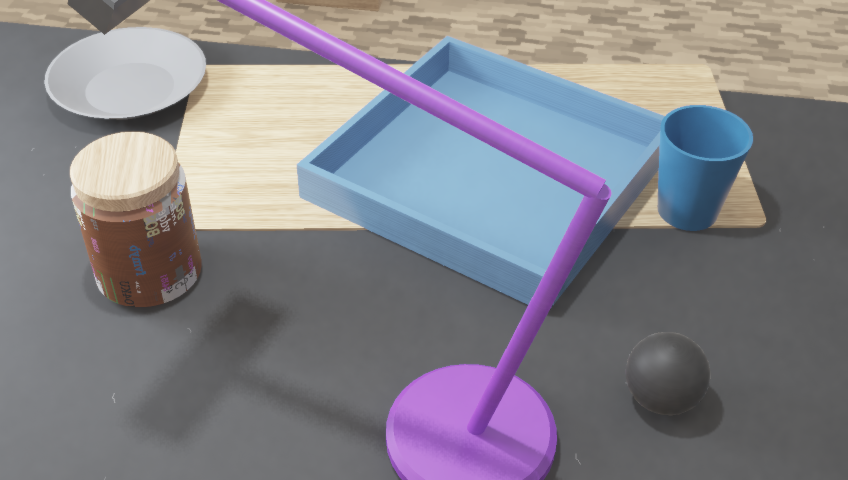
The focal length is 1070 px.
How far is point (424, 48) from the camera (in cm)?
251.8
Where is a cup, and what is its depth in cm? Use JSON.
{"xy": [693, 177], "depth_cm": 82.4}
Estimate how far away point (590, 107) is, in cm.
95.4
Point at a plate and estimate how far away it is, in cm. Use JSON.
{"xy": [125, 73], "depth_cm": 102.0}
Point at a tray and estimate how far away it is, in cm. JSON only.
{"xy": [480, 174], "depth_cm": 91.5}
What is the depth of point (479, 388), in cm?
73.2
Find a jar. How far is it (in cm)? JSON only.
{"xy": [136, 218], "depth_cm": 74.1}
